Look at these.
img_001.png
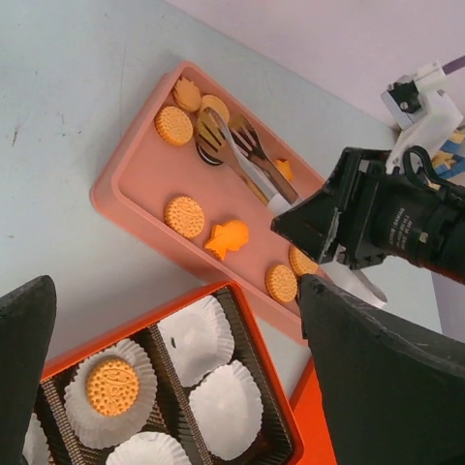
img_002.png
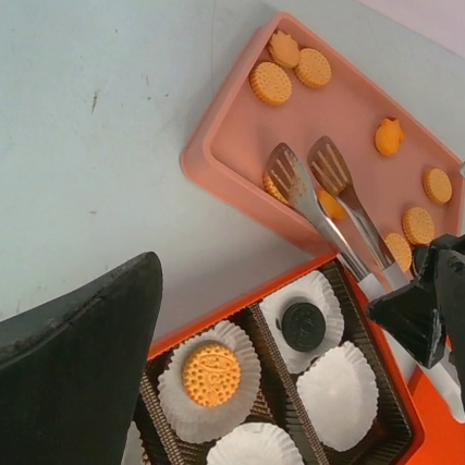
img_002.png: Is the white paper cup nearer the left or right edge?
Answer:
right
